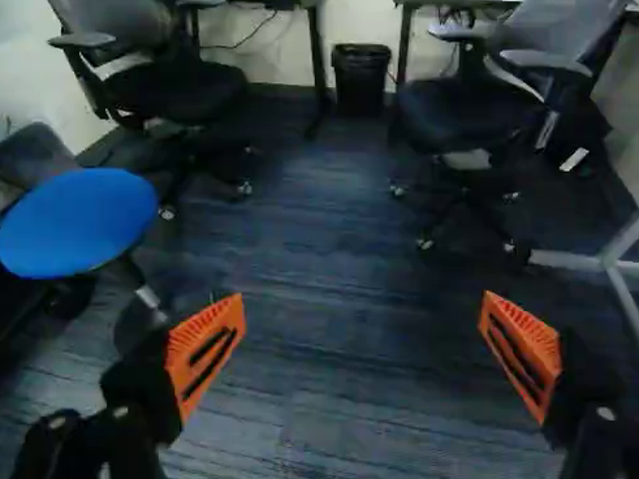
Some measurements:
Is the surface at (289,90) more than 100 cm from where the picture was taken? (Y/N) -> Y.
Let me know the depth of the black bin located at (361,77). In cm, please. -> 191 cm.
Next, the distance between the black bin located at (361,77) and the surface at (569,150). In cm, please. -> 128 cm.
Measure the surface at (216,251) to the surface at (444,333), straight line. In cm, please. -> 98 cm.
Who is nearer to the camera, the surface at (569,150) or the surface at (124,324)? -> The surface at (124,324).
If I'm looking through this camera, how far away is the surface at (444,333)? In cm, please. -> 105 cm.
